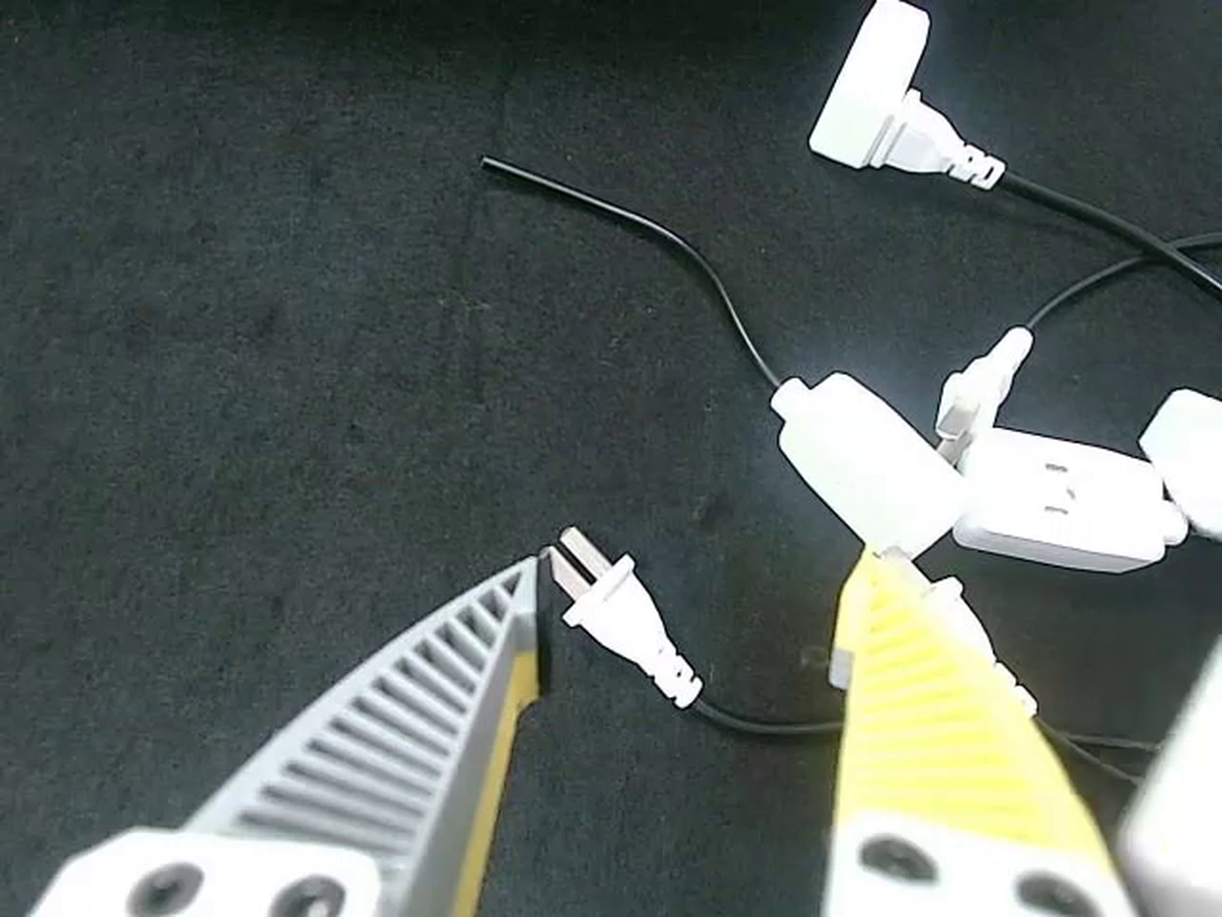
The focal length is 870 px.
1. Let's figure out how wide the bulkier white plug near (x=863, y=461) is.
[1] 0.03 meters [2] 0.05 meters
[1] 0.03 meters
2. The bulkier white plug near (x=863, y=461) from the outlet sockets near (x=1062, y=499), distance?
[1] 0.12 meters [2] 0.05 meters
[2] 0.05 meters
3. How long is the bulkier white plug near (x=863, y=461)?
[1] 0.24 meters [2] 0.12 meters [3] 0.06 meters [4] 0.49 meters
[3] 0.06 meters
4. Which is the more faraway one, the angled plug near (x=894, y=106) or the bulkier white plug near (x=863, y=461)?
[1] the bulkier white plug [2] the angled plug
[2] the angled plug
5. The outlet sockets — depth?
[1] 0.48 meters [2] 0.23 meters [3] 0.11 meters [4] 1.01 meters
[2] 0.23 meters
